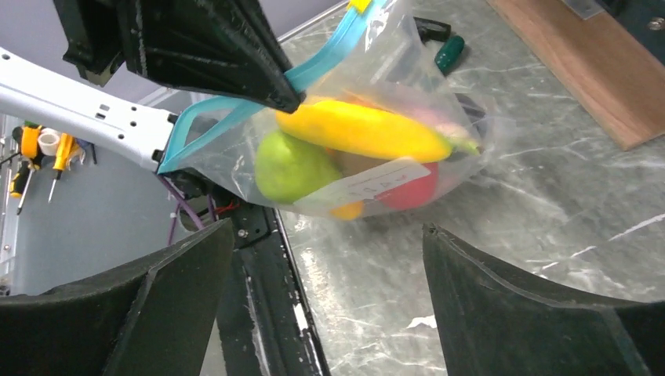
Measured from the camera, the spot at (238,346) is 0.422 meters away.
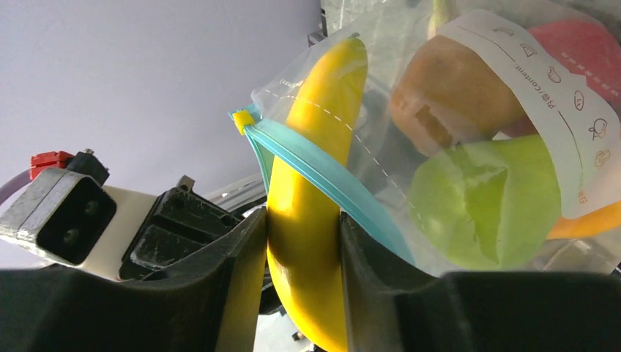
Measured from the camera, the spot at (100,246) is 0.188 meters away.
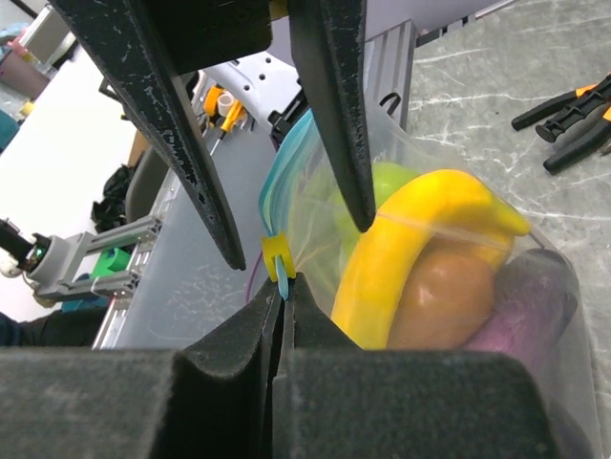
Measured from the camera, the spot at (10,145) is 2.264 meters away.
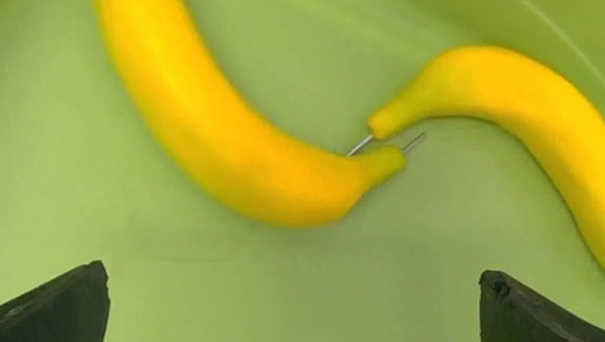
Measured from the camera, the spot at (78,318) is 0.132 meters away.
